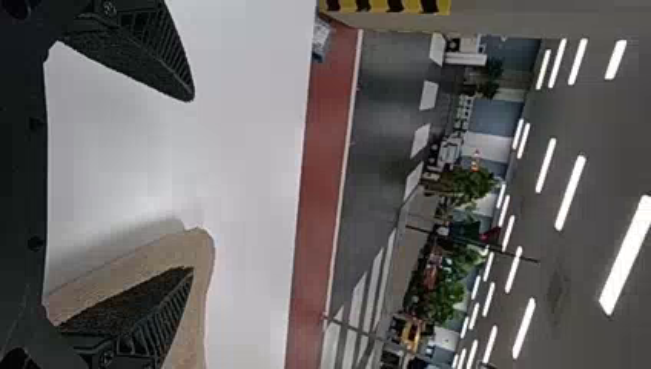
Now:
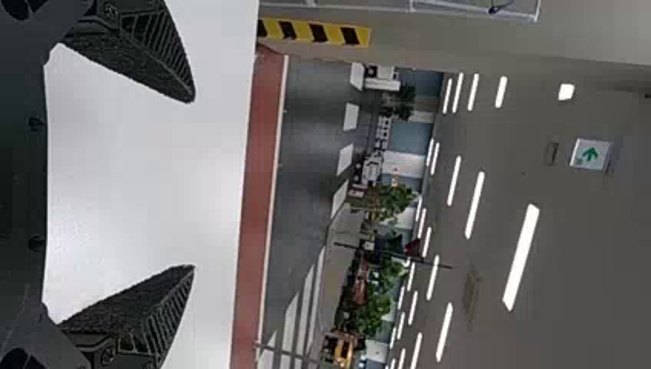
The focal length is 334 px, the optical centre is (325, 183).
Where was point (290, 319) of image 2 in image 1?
[358, 297]
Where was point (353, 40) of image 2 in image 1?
[432, 8]
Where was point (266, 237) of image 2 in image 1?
[336, 215]
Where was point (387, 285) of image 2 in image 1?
[461, 273]
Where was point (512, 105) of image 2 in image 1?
[627, 76]
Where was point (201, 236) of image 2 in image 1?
[258, 200]
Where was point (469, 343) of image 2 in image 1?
[552, 344]
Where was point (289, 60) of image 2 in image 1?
[363, 35]
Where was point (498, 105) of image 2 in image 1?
[609, 77]
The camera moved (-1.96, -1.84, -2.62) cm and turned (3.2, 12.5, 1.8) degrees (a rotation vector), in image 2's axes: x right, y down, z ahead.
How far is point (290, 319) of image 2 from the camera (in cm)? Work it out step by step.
Match in image 1: (358, 297)
Lens distortion: small
With the camera's turn undone = (358, 297) rotated by (-3.2, -12.5, -1.8) degrees = (289, 318)
Disparity in x = 289 - 290 = -1 px, too small to triangulate
Depth: about 475.9 cm
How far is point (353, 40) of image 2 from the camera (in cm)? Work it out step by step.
Match in image 1: (432, 8)
Lens distortion: small
With the camera's turn undone = (432, 8) rotated by (-3.2, -12.5, -1.8) degrees = (349, 36)
Disparity in x = 349 - 353 = -4 px, too small to triangulate
Depth: about 190.9 cm
